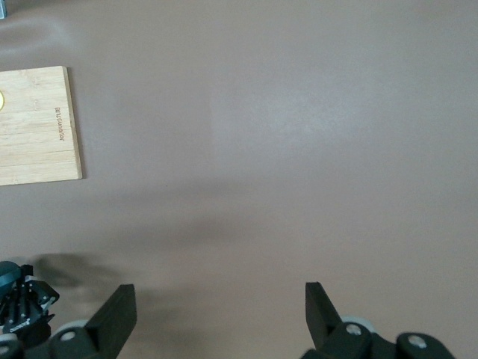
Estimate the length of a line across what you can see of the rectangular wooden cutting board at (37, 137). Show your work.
Physical span ~ 23.6 cm
Edge pixels: (32, 69), (41, 182)
Span in pixels = sqrt((41 - 32)**2 + (182 - 69)**2) = 113 px
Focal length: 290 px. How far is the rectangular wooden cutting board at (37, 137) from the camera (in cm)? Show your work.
Distance from the camera = focal length * physical span / span in pixels = 290 * 23.6 / 113 = 60.6 cm
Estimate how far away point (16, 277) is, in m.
0.522
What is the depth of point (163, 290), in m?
0.659
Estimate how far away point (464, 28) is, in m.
0.560
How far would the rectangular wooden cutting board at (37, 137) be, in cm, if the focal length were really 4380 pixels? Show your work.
Distance from the camera = focal length * physical span / span in pixels = 4380 * 23.6 / 113 = 914.8 cm
